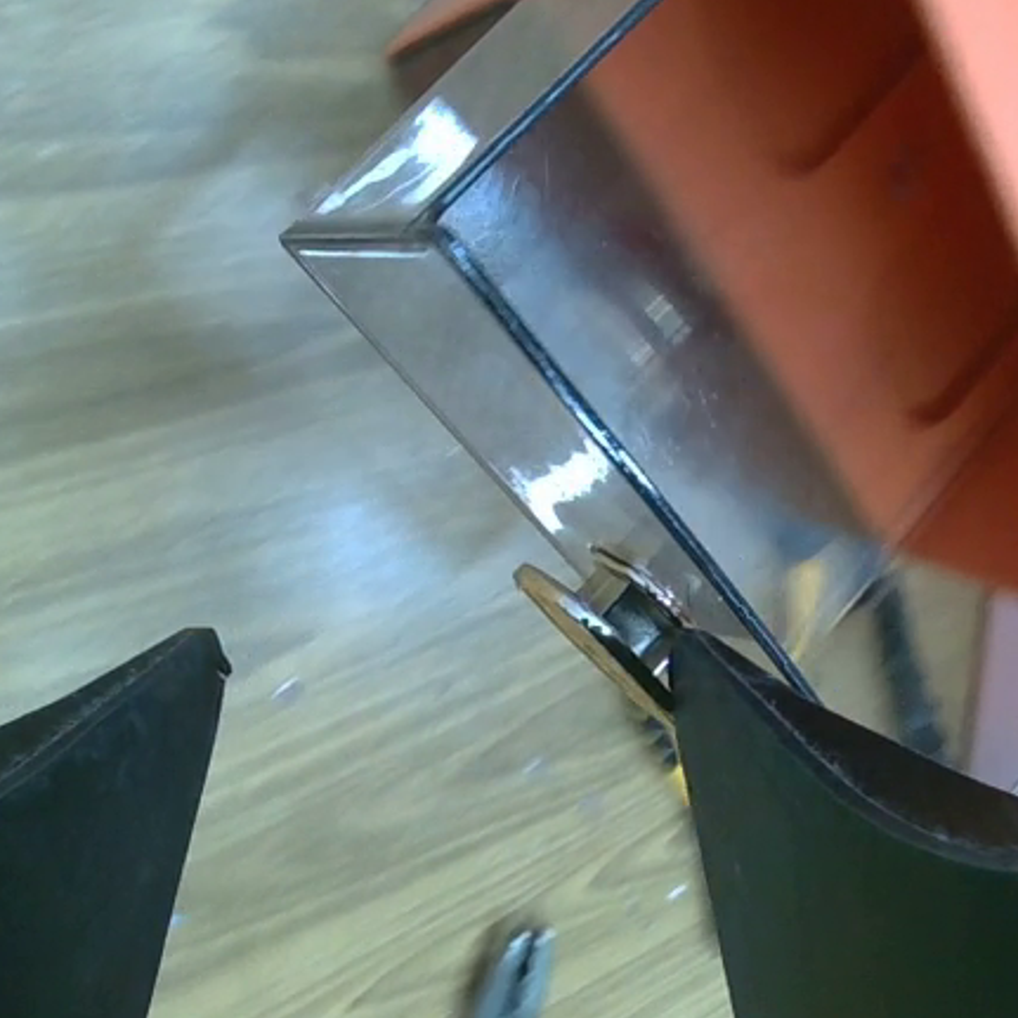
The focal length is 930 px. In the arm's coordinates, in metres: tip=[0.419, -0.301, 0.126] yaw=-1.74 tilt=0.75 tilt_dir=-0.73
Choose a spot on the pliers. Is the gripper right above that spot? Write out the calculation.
Pliers: at (511, 1000)
Going straight down, the gripper lands at: (276, 514)
Offset right in the image ≈ 0.067 m
Offset up in the image ≈ -0.175 m
Image right, in the arm's axes = (cos(yaw), sin(yaw)) = (cos(-1.74), sin(-1.74)) = (-0.168, -0.986)
Image up, in the arm's axes = (-sin(yaw), cos(yaw)) = (0.986, -0.168)
Move = offset right * image right + offset up * image up = 0.067 * (-0.168, -0.986) + (-0.175) * (0.986, -0.168) = (-0.184, -0.037) m
Target = tip + move = (0.419, -0.301) + (-0.184, -0.037) = (0.235, -0.338) m
Length of the move = sqrt((-0.184)^2 + (-0.037)^2) = 0.188 m
Lined up (within 0.02 m)? 0.188 >= 0.02, so no
